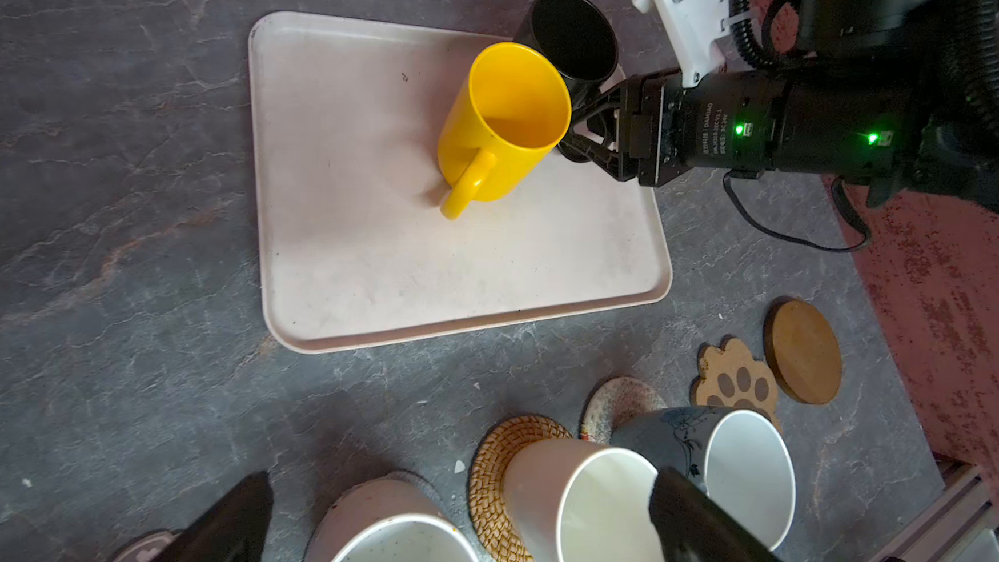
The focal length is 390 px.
Input: If the hand keeps moving straight where it points, how far until the fingertips are level with the yellow cup at [509, 118]? (Unit: cm)
Output: 30.1 centimetres
Input: If the hand keeps moving straight where it points, how far until the fingertips are level with the black cup at [566, 29]? (Unit: cm)
Output: 32.5 centimetres
Input: If the hand keeps moving straight where it points, how far until the fingertips are level with the brown paw-shaped coaster at [737, 382]? (Unit: cm)
Output: 24.6 centimetres
Input: Give the lateral move that would center the gripper on the brown paw-shaped coaster at [737, 382]. (Unit: cm)
Output: right: 29.2 centimetres
